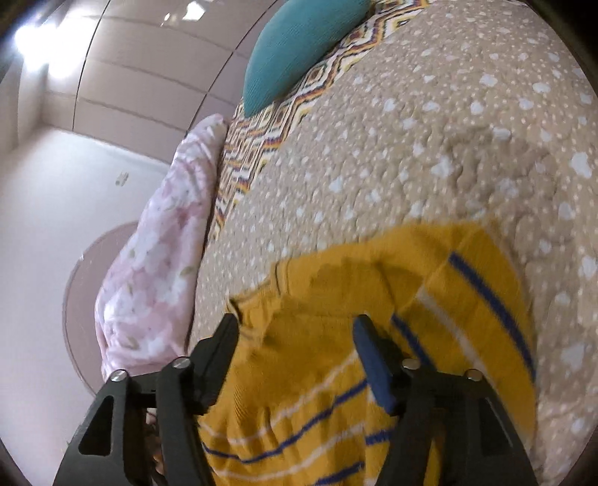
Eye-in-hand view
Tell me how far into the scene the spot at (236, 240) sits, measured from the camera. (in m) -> 0.390 m
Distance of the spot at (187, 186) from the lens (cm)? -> 66.3 cm
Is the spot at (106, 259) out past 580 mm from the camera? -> yes
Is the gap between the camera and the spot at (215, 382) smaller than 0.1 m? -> yes
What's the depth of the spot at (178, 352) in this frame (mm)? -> 523 mm
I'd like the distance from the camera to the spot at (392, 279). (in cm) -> 12.1 cm
